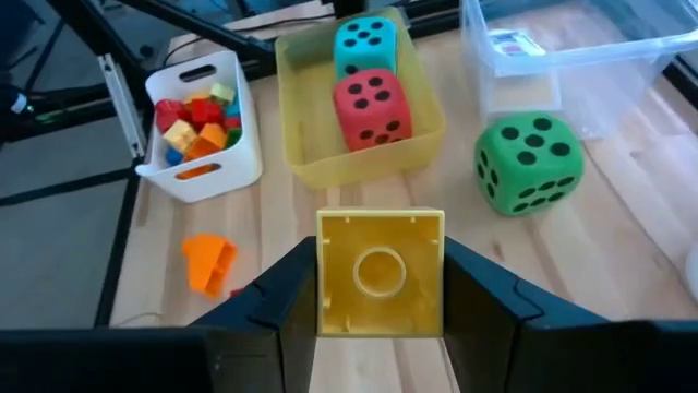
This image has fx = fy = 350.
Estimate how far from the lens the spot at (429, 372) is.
Roughly 32.6 cm.
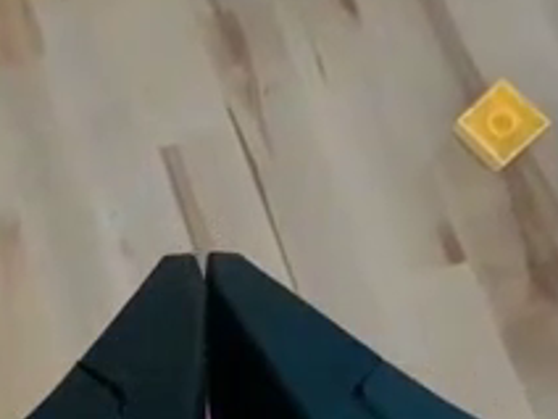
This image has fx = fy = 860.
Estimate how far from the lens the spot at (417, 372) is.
Roughly 45.3 cm.
